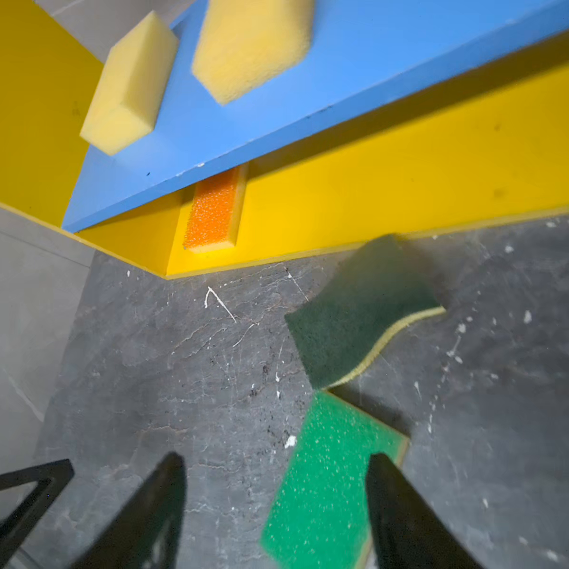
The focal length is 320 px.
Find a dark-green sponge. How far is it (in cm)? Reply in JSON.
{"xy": [377, 295], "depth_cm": 23.9}
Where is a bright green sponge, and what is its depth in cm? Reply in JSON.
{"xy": [317, 526], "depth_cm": 21.6}
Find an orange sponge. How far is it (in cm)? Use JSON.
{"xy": [213, 224], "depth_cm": 36.9}
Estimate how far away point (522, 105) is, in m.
0.23
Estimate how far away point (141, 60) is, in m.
0.26
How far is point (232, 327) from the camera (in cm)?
34.5
